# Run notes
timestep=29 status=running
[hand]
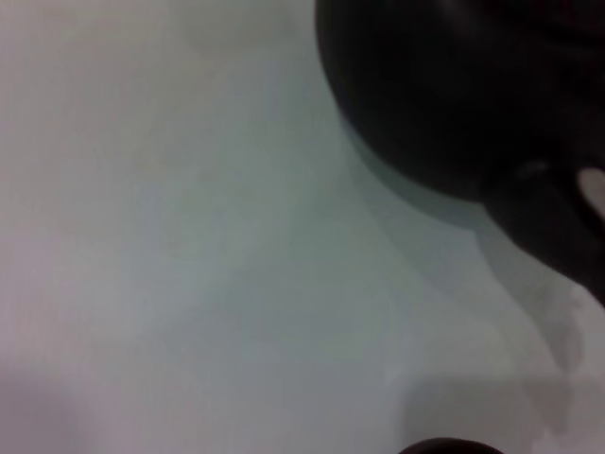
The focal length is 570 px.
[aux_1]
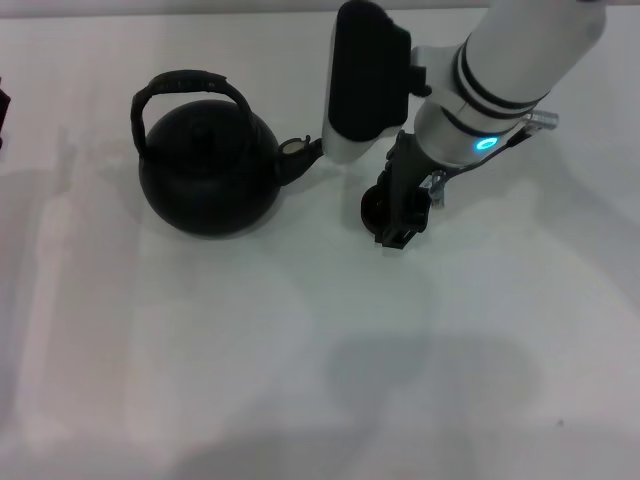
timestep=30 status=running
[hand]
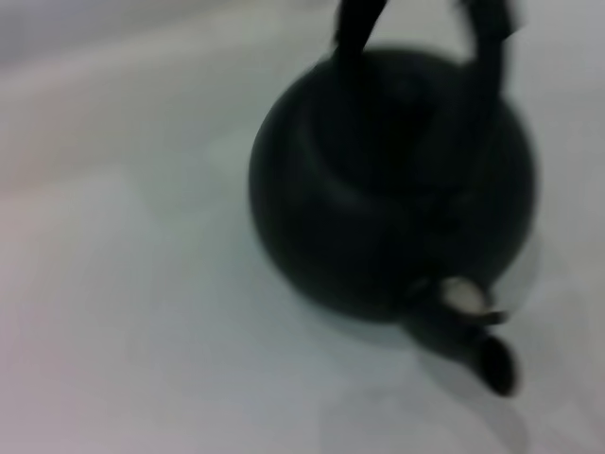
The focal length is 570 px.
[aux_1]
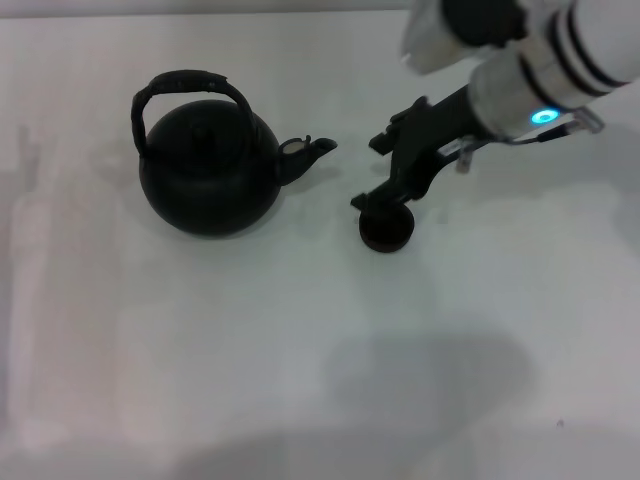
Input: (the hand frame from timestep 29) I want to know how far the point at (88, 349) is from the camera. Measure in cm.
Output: That's 20.4 cm.
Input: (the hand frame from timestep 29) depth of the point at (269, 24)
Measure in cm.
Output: Estimated at 24.5 cm.
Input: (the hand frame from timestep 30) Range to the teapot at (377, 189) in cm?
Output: Roughly 22.7 cm.
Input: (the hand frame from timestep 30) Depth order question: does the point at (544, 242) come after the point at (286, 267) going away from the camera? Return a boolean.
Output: true
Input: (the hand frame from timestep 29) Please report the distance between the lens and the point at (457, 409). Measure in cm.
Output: 21.8 cm, roughly.
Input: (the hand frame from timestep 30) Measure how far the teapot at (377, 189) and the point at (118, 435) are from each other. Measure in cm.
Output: That's roughly 16.0 cm.
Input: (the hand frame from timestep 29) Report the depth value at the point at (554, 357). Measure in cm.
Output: It's 22.8 cm away.
